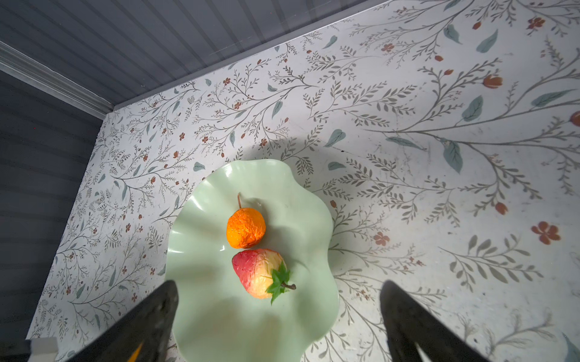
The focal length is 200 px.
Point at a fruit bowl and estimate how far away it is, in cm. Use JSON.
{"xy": [228, 326], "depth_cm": 24.7}
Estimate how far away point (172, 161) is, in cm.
42.7
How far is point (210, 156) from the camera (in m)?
0.383
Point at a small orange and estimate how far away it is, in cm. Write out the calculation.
Position in the image: (246, 224)
Edge pixels: (229, 218), (265, 231)
Size in pixels = sqrt((265 - 229)^2 + (231 - 218)^2) = 38 px
Actual size: about 4.8 cm
Distance from the camera = focal length * actual size / size in pixels = 200 * 4.8 / 38 = 25.3 cm
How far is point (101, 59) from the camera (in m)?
0.516
